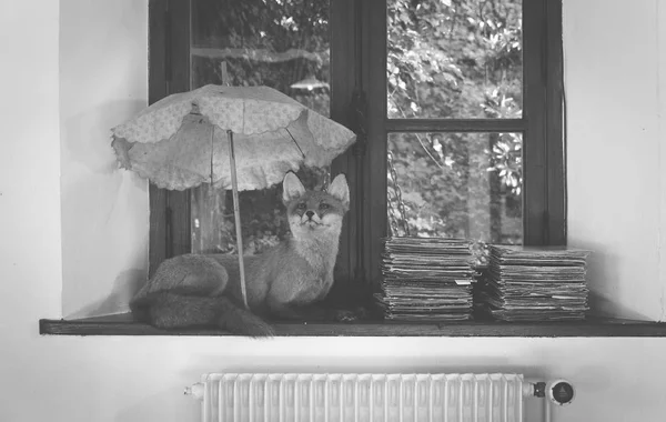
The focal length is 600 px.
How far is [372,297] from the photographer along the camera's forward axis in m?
2.70

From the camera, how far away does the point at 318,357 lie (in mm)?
2332

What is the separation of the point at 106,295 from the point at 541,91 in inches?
84.0

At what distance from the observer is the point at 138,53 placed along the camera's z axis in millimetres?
2693

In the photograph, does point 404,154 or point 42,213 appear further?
point 404,154

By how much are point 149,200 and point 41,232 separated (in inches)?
21.9

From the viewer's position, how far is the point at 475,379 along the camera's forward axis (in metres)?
2.21

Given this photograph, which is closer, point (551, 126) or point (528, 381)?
point (528, 381)

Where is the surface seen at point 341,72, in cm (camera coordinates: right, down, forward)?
(4, -64, 278)

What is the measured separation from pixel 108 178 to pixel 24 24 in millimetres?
657

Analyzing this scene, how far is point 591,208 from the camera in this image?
2.56 metres

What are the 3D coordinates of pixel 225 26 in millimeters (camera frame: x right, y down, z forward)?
(-507, -875, 2832)

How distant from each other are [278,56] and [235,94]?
77 centimetres

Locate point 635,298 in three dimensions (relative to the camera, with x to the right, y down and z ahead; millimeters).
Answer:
(1193, 344, 2359)

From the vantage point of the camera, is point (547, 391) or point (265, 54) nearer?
point (547, 391)

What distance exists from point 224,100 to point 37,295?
1.06 metres

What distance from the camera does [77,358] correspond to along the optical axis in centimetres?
233

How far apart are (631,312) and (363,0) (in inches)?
70.2

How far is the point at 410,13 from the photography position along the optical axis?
2.81 m

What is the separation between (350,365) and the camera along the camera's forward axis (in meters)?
2.33

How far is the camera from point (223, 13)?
2836mm
